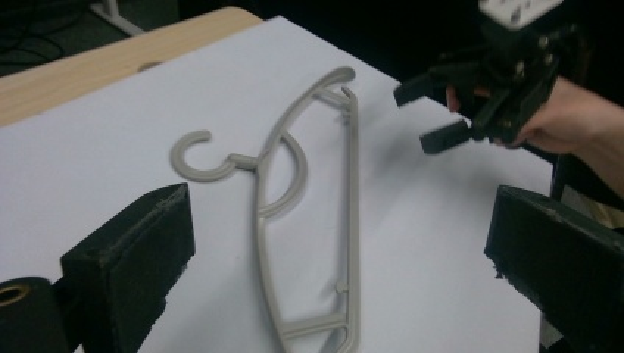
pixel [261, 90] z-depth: 42 cm
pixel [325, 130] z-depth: 40 cm
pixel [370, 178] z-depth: 36 cm
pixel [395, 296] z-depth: 28 cm
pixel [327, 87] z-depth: 45 cm
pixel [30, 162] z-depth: 28 cm
